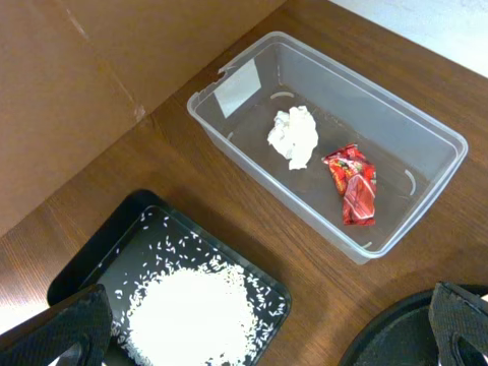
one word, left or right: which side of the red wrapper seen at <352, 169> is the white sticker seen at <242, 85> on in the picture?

Left.

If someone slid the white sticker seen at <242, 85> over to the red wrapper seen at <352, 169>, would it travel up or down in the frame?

Down.

